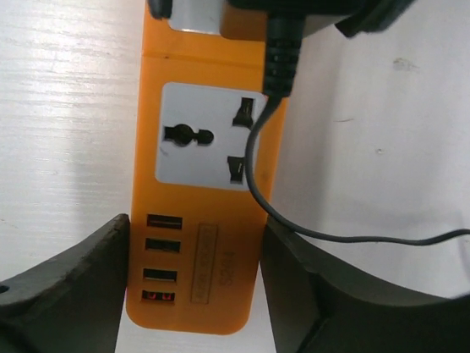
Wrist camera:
<question>The orange power strip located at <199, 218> within 5 cm of the fingers' ends? Return a boolean.</question>
<answer>True</answer>
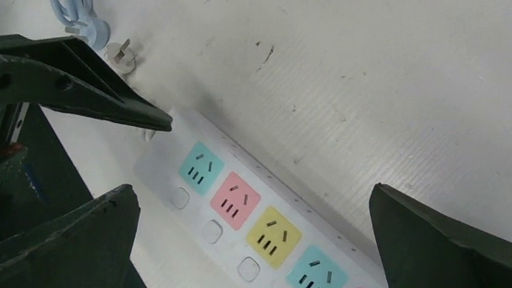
<question>The light blue socket block located at <316, 276> within 30 cm of the fingers' ends? Return a boolean.</question>
<answer>True</answer>
